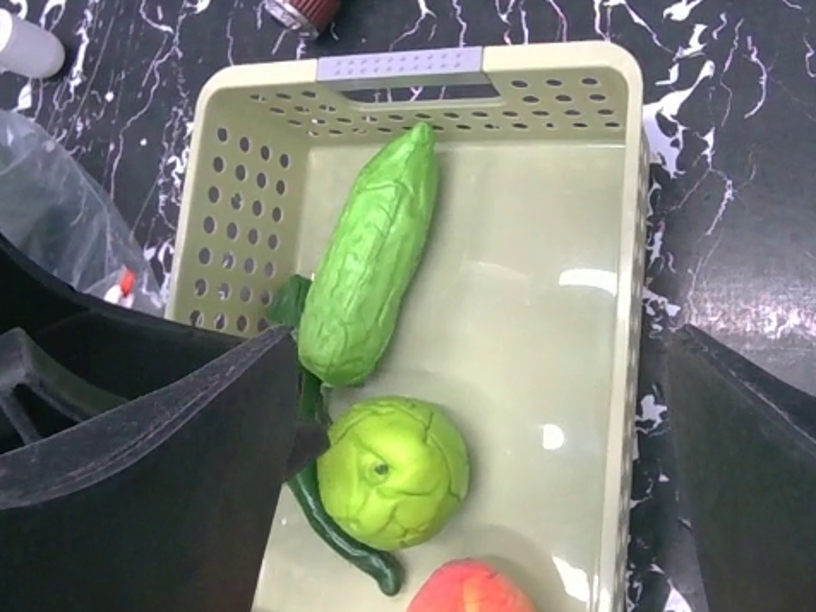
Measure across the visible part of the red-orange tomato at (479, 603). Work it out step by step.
True size: about 5.0 cm
Endpoints: (412, 603), (532, 603)
Apparent size = 532 - 412 = 120 px
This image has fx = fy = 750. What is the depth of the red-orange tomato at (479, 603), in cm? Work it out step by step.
Distance from the camera = focal length * true size / apparent size = 750 * 5.0 / 120 = 31.2 cm
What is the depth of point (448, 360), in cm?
37.1
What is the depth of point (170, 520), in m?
0.090
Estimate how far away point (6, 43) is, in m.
0.465
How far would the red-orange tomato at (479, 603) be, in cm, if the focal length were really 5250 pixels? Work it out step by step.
Distance from the camera = focal length * true size / apparent size = 5250 * 5.0 / 120 = 218.8 cm
